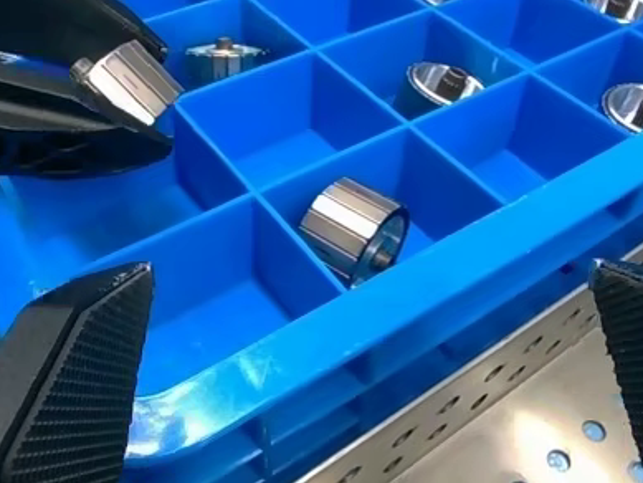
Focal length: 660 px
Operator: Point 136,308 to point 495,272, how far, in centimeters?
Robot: 8.4 centimeters
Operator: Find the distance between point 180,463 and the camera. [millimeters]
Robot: 124 millimeters
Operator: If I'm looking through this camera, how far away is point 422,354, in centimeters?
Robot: 16.2 centimeters
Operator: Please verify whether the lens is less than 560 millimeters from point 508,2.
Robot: yep
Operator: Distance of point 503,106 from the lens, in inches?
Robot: 8.9 inches
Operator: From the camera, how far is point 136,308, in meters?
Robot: 0.096 meters
